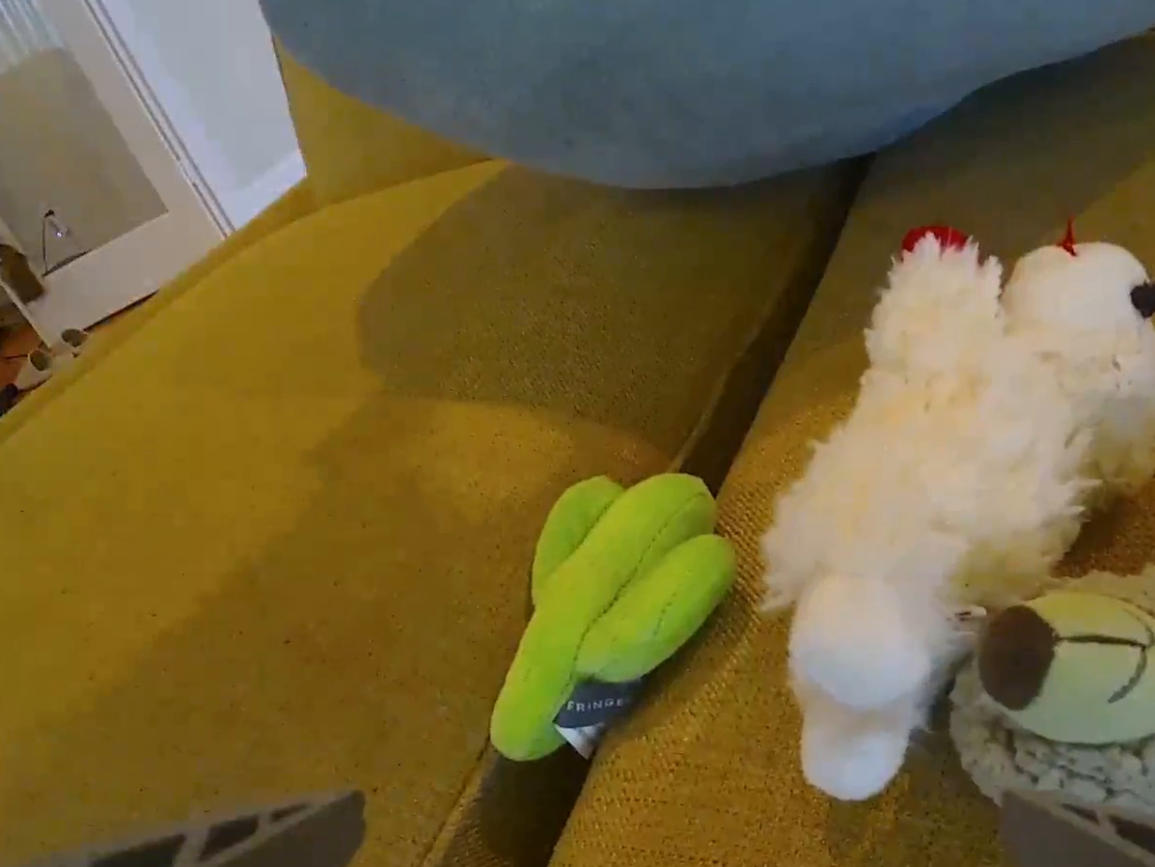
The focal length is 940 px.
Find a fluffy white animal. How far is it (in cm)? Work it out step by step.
Location: (1011, 401)
Opposite edges: (819, 445), (1057, 561)
Size in pixels = √((1057 − 819)² + (561 − 445)²) = 265 px
Physical size ≈ 5.8 cm
Depth = focal length × physical size ÷ size in pixels = 940 × 5.8 ÷ 265 = 20.6 cm
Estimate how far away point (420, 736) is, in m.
0.297
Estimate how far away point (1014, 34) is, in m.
0.325
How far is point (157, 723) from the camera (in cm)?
30.8
